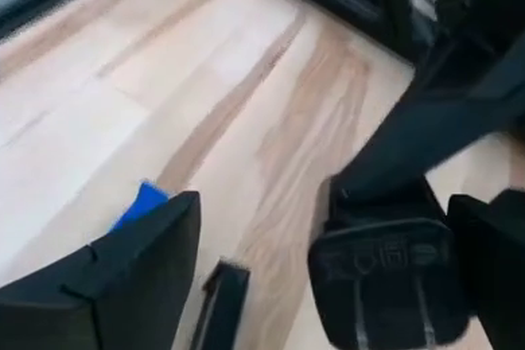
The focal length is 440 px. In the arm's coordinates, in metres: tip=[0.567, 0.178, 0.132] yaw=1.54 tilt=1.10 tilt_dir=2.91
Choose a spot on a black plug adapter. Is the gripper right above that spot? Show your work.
Black plug adapter: at (385, 276)
Where the gripper would land: (327, 211)
Gap right in the picture ≈ 0.008 m
Gap up in the picture ≈ -0.019 m
Picture right, in the arm's axes = (cos(yaw), sin(yaw)) = (cos(1.54), sin(1.54)) = (0.031, 1.000)
Picture up, in the arm's axes = (-sin(yaw), cos(yaw)) = (-1.000, 0.031)
Move = gap right × picture right + gap up × picture up = 0.008 × (0.031, 1.000) + (-0.019) × (-1.000, 0.031) = (0.019, 0.007) m
New position = tip + move = (0.567, 0.178) + (0.019, 0.007) = (0.586, 0.185) m
Distance to move = √(0.019² + 0.007²) = 0.02025 m
Lined up (within 0.02 m)? 0.02025 ≥ 0.02, so no
